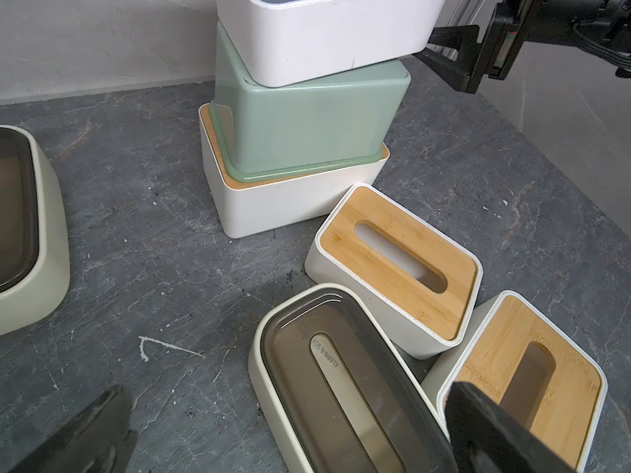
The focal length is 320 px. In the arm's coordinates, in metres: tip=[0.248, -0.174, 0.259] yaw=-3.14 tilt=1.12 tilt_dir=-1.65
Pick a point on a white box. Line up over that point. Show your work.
White box: at (318, 21)
Going straight down, the gripper lands at: (245, 459)
Offset right in the image ≈ 0.019 m
Offset up in the image ≈ 0.237 m
Image right, in the arm's axes = (cos(yaw), sin(yaw)) = (cos(-3.14), sin(-3.14)) = (-1.000, -0.002)
Image up, in the arm's axes = (-sin(yaw), cos(yaw)) = (0.002, -1.000)
Move = offset right × image right + offset up × image up = 0.019 × (-1.000, -0.002) + 0.237 × (0.002, -1.000) = (-0.019, -0.237) m
New position = tip + move = (0.248, -0.174) + (-0.019, -0.237) = (0.229, -0.411) m
Length of the move = √((-0.019)² + (-0.237)²) = 0.238 m
Already lined up (within 0.02 m)? 0.238 ≥ 0.02, so no
